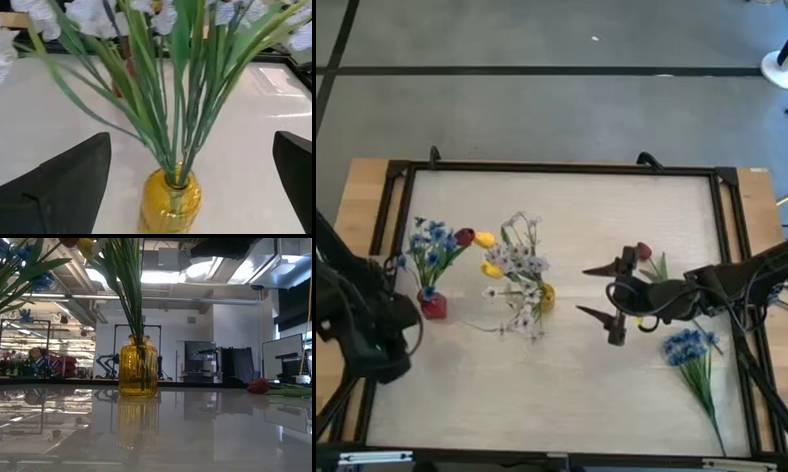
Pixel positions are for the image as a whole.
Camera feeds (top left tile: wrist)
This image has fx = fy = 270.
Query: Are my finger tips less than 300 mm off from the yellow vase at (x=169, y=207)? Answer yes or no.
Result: Yes
